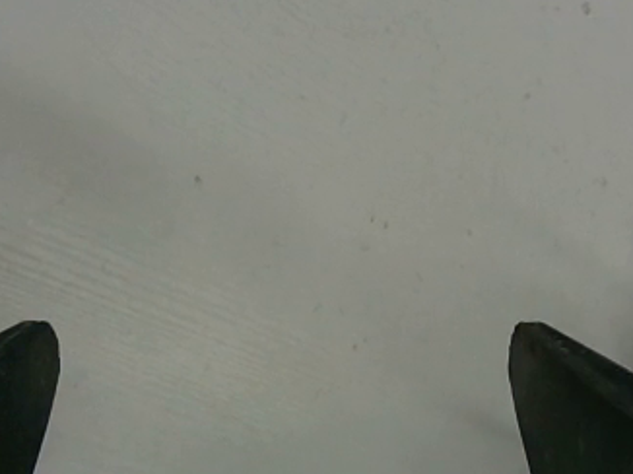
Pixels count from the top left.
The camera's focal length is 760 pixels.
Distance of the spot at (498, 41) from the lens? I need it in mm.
407 millimeters.
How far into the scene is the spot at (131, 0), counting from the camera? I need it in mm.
298 millimeters.
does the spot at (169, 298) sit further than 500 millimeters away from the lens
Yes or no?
No.
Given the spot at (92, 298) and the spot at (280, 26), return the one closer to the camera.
The spot at (92, 298).
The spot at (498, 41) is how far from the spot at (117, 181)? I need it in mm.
227 millimeters.
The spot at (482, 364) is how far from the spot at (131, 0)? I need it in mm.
233 millimeters.
